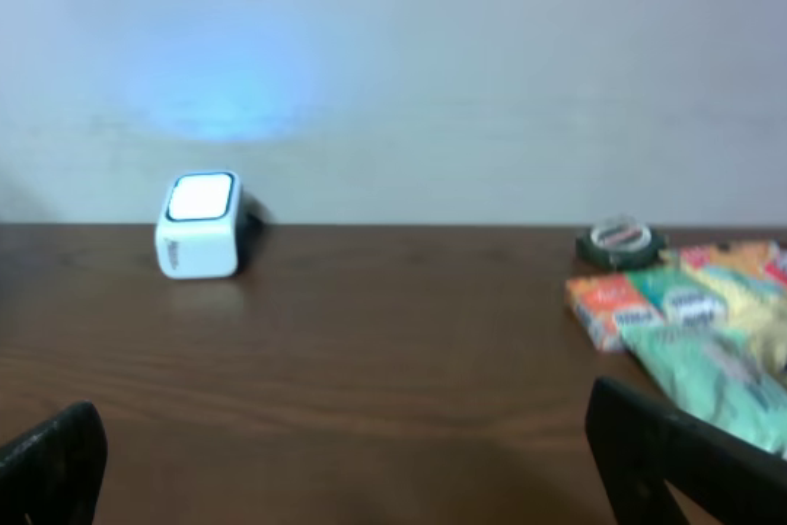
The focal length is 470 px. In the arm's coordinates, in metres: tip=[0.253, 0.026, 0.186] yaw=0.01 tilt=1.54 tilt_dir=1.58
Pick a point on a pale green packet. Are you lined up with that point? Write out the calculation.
Pale green packet: pixel (710, 376)
Going straight down, the gripper lands: below the picture
Error right in the picture ≈ 0.248 m
Error up in the picture ≈ 0.179 m
Picture right, in the arm's axes = (cos(yaw), sin(yaw)) = (cos(0.01), sin(0.01)) = (1.000, 0.010)
Picture up, in the arm's axes = (-sin(yaw), cos(yaw)) = (-0.010, 1.000)
Move = error right × picture right + error up × picture up = 0.248 × (1.000, 0.010) + 0.179 × (-0.010, 1.000) = (0.246, 0.181) m
New position = tip + move = (0.253, 0.026) + (0.246, 0.181) = (0.499, 0.207) m
Length of the move = √(0.246² + 0.181²) = 0.305 m
Lined up (within 0.02 m)? 0.305 ≥ 0.02, so no
